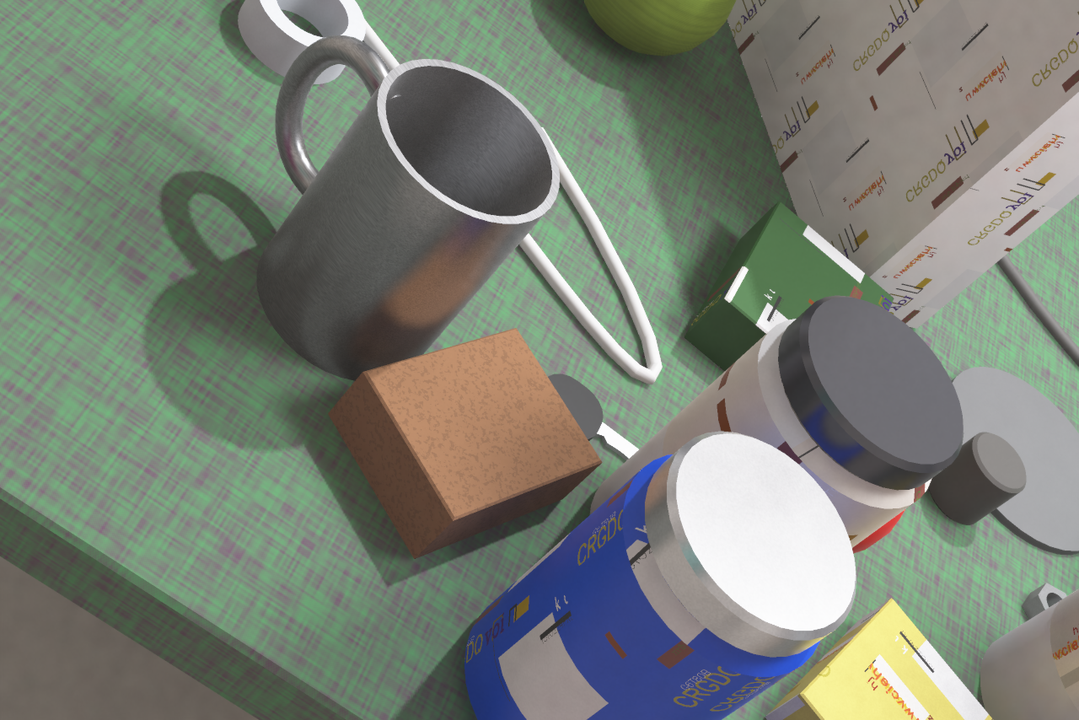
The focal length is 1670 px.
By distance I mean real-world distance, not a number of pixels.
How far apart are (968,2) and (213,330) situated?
0.368 m

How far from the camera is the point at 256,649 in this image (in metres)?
0.510

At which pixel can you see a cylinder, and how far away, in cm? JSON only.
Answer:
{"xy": [979, 479], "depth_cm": 71.6}

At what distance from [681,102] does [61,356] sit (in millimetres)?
373

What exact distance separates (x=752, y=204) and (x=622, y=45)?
0.320 ft

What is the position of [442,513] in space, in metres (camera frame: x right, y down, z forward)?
(-0.032, 0.050, 0.546)

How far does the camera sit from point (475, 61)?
73.6cm

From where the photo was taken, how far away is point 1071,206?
96.3cm

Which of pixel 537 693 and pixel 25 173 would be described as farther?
pixel 25 173

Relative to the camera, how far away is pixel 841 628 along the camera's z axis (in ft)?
2.155

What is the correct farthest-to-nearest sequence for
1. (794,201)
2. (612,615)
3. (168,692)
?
(168,692) → (794,201) → (612,615)

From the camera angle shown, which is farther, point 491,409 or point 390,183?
point 491,409

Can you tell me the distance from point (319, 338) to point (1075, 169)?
34.4 cm

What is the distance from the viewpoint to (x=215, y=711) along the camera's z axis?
118.6 centimetres

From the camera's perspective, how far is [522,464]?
0.573 m

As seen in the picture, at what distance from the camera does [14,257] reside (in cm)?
54.4

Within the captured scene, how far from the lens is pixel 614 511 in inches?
19.28

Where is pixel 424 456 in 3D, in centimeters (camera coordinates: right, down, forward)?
(-3.8, 3.2, 55.1)

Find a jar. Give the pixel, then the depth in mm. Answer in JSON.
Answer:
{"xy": [671, 594], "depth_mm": 469}
